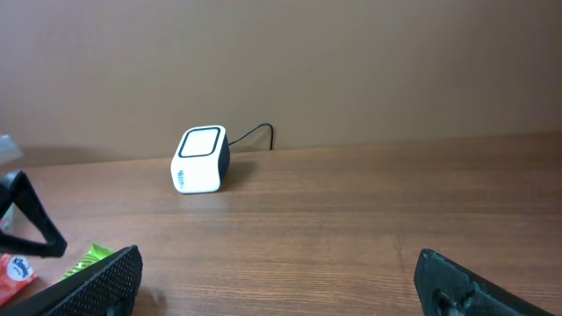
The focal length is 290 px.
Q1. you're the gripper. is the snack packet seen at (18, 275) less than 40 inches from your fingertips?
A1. Yep

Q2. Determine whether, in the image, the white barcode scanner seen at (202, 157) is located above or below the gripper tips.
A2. Above

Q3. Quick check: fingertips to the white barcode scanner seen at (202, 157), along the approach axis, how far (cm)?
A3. 38.6

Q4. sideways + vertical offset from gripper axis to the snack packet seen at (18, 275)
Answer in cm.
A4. 32.3 left, then 20.8 down

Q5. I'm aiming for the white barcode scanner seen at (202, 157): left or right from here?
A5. left

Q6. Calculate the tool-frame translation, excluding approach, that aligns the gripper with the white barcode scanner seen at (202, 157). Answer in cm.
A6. 13.7 left, then 13.9 down

